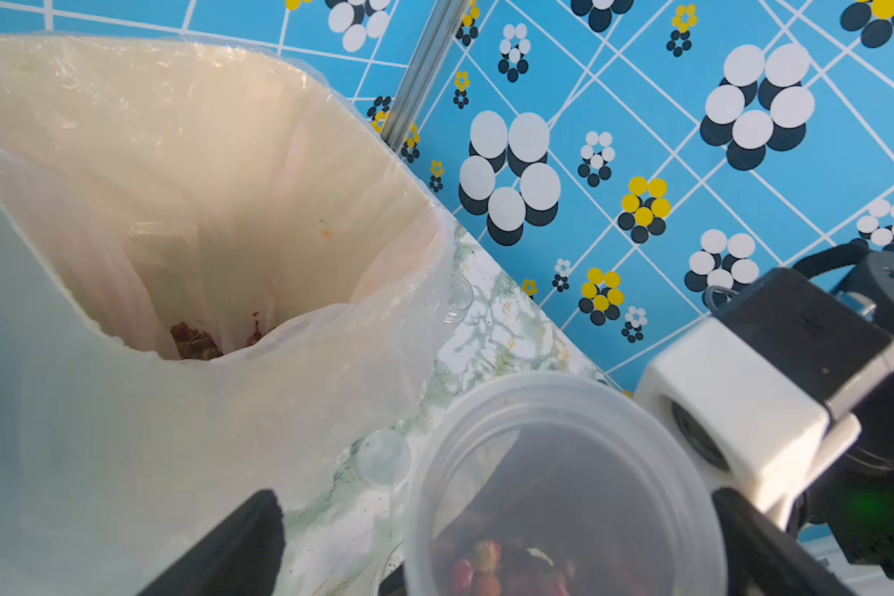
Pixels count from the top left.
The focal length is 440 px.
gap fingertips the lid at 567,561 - 2.1 cm
